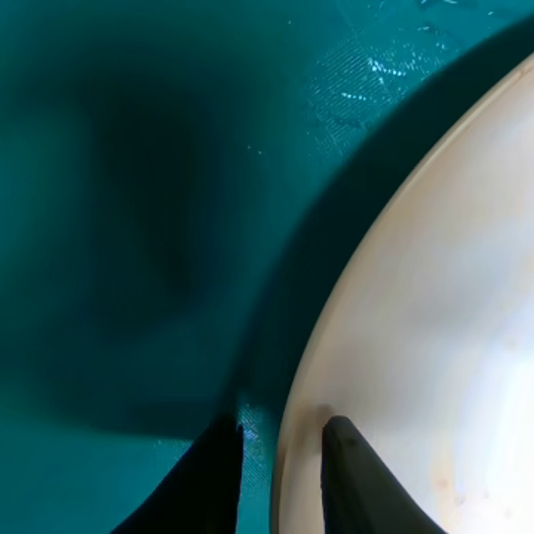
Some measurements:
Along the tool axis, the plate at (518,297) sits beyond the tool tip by 1.4 cm.
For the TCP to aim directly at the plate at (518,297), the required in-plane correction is 4.9 cm to the right and 2.4 cm up.
